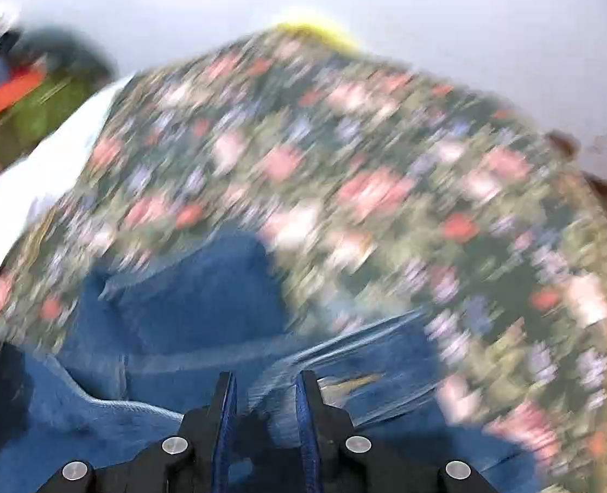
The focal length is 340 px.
Q: Can you see whether pixel [340, 291] or pixel [442, 372] is farther from the camera?
A: pixel [340, 291]
Q: Can you see whether pixel [3, 151] or pixel [95, 174] is farther from the camera?
A: pixel [3, 151]
Q: Can you see whether pixel [399, 224] or pixel [16, 146] is farther from the camera?
A: pixel [16, 146]
Q: From the camera's point of view, is pixel [362, 315] more than 5.1 inches away? Answer yes or no.
A: yes
